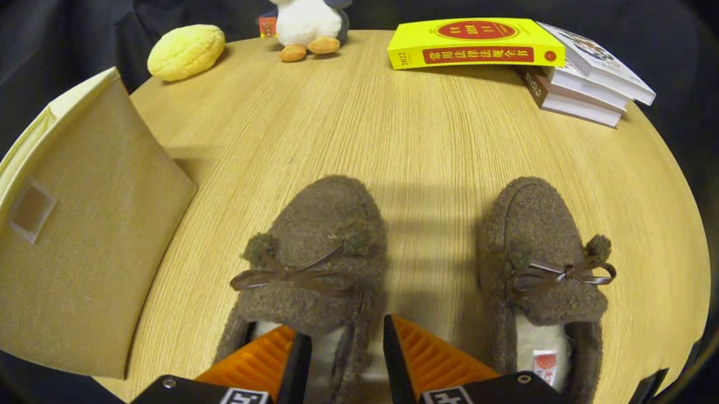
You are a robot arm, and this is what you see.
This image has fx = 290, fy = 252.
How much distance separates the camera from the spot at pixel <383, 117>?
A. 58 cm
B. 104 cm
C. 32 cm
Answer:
C. 32 cm
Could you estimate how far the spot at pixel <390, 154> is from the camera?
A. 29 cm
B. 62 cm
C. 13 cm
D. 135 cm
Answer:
A. 29 cm
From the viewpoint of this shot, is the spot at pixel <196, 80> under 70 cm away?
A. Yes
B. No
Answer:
A. Yes
